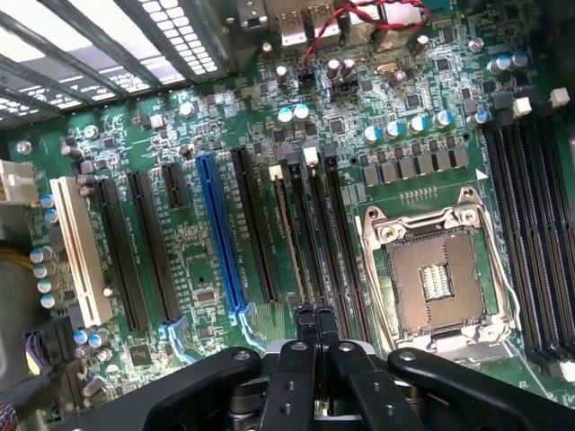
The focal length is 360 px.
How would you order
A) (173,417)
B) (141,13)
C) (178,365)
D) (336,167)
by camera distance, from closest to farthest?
(173,417)
(141,13)
(336,167)
(178,365)

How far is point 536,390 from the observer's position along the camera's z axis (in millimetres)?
209

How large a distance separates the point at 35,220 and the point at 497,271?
277mm

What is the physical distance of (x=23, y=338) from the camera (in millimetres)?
188

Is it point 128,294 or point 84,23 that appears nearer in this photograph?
point 84,23

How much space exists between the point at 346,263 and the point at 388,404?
0.422ft

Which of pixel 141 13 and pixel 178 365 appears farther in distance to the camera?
pixel 178 365

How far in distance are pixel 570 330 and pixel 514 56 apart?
0.525 ft

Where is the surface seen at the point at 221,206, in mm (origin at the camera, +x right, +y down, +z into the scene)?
(-37, -7, 201)

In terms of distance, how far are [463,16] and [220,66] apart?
0.141 m

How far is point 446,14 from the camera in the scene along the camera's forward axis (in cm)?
20.0

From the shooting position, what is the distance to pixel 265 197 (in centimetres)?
20.7

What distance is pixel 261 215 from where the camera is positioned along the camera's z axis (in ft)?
0.670

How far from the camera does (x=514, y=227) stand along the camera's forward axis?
0.201 m

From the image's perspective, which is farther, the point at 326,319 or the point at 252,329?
the point at 252,329

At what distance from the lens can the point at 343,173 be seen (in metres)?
0.205

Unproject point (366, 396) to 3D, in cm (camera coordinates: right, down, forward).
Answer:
(1.8, 4.0, 8.0)

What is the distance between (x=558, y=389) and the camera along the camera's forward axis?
0.208 metres

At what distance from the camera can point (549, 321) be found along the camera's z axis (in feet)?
0.666

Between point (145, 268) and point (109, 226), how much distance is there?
32 millimetres

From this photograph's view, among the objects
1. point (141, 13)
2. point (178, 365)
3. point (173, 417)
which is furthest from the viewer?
point (178, 365)

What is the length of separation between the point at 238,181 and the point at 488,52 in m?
0.161

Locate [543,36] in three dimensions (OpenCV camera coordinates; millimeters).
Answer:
(146, -104, 199)
